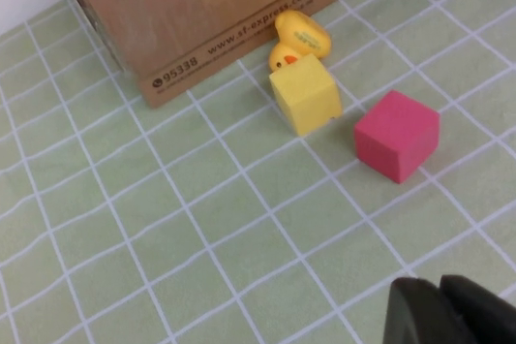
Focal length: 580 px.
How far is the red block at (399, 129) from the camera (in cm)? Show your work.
Physical span ~ 5.2 cm
Opposite edges: (375, 168), (418, 101)
Span in pixels = sqrt((418 - 375)**2 + (168 - 101)**2) = 80 px
Depth = focal length * physical span / span in pixels = 580 * 5.2 / 80 = 37.7 cm
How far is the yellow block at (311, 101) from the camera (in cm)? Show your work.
Physical span ~ 5.0 cm
Opposite edges: (292, 64), (323, 125)
Span in pixels = sqrt((323 - 292)**2 + (125 - 64)**2) = 68 px
Depth = focal length * physical span / span in pixels = 580 * 5.0 / 68 = 42.6 cm
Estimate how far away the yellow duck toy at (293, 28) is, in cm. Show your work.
Physical span ~ 3.7 cm
Opposite edges: (288, 11), (301, 56)
Span in pixels = sqrt((301 - 288)**2 + (56 - 11)**2) = 47 px
Depth = focal length * physical span / span in pixels = 580 * 3.7 / 47 = 45.7 cm
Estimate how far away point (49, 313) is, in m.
0.419
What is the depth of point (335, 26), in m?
0.487
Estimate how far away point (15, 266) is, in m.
0.448
